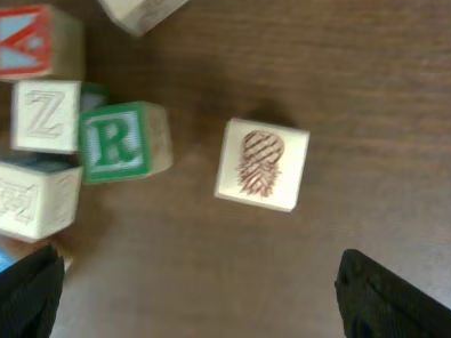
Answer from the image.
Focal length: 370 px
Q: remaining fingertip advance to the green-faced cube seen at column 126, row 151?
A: ~6.4cm
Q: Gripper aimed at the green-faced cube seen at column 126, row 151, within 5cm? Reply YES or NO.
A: YES
